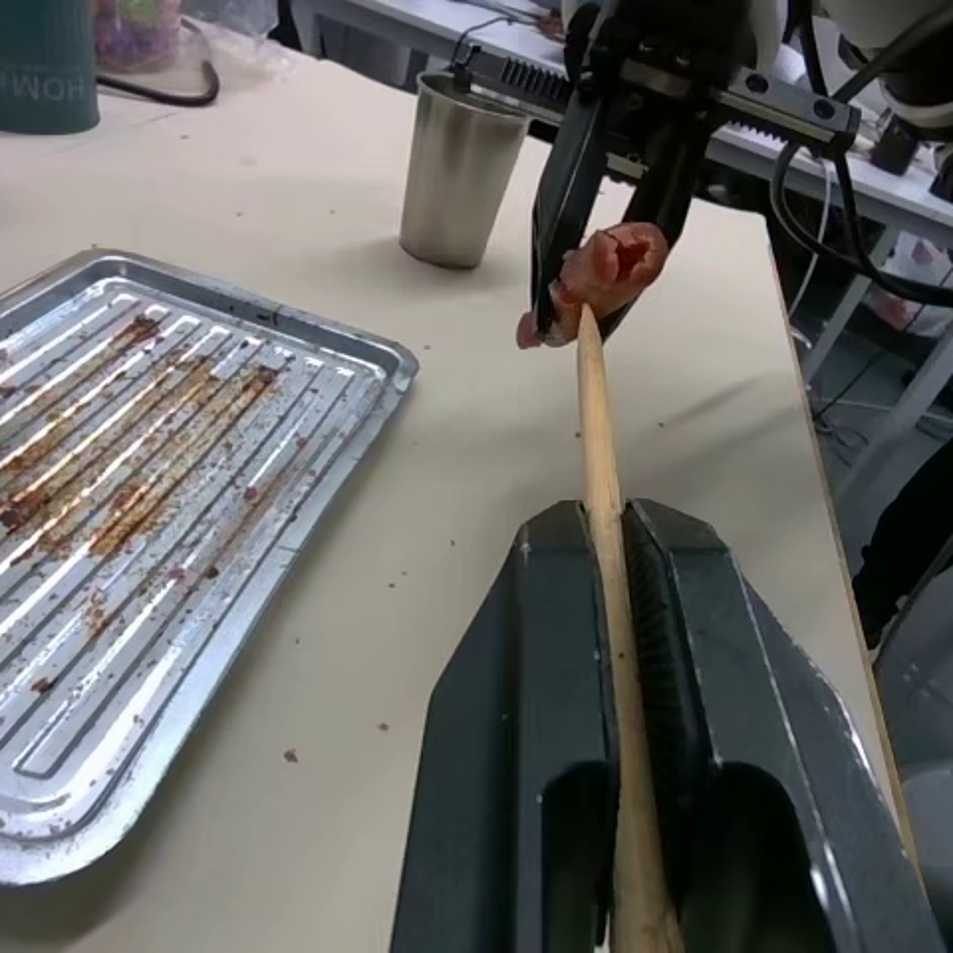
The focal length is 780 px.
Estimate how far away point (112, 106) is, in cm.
47.6
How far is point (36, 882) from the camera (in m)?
0.135
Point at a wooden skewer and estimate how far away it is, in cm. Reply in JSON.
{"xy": [644, 918], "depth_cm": 6.3}
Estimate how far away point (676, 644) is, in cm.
6.8
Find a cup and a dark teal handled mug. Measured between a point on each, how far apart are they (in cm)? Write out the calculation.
Cup: pixel (467, 137), depth ≈ 38.2 cm
Dark teal handled mug: pixel (30, 44), depth ≈ 39.0 cm
Gap in the image plane ≈ 22.7 cm
Depth gap = 39.0 - 38.2 = 0.8 cm
Distance = sqrt(gap in the image plane^2 + depth gap^2) = sqrt(22.7^2 + 0.8^2) = 22.7 cm
